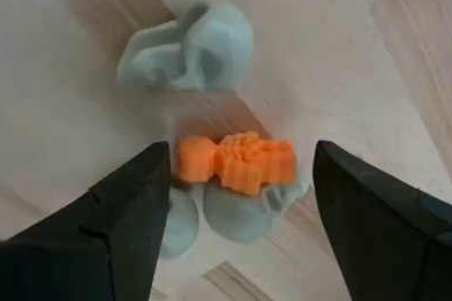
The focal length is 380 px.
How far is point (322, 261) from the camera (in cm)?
15.3
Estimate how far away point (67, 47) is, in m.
0.099
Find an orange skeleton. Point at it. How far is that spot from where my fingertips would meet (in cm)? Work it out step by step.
Where the fingertips would meet: at (250, 165), depth ≈ 10.9 cm
Orange skeleton: at (251, 162), depth ≈ 10.8 cm
Ahead = object depth - fingertip depth = 10.8 - 10.9 = -0.1 cm
Right of the fingertips ≈ 0.0 cm
Down from the fingertips ≈ -0.1 cm
Straight-line distance = sqrt(ahead^2 + right^2 + down^2) = sqrt((-0.1)^2 + 0.0^2 + (-0.1)^2) = 0.1 cm
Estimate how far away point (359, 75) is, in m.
0.116
